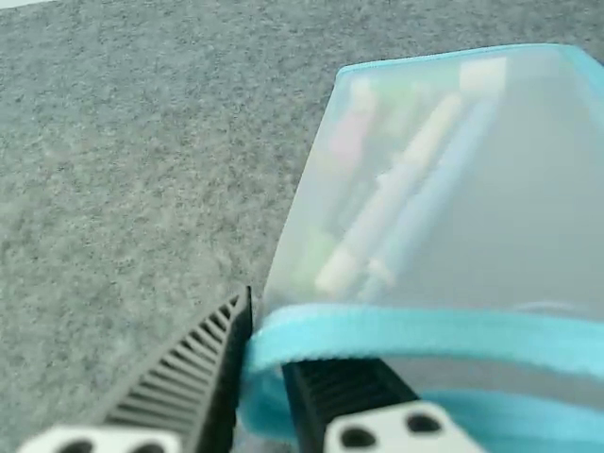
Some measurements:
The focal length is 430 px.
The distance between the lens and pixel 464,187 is 208 millimeters.
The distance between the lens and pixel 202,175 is 255 millimeters.
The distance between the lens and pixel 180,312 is 207 millimeters.
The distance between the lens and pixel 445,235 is 195 millimeters.
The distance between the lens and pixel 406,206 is 206 millimeters.
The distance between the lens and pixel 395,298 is 180 millimeters.
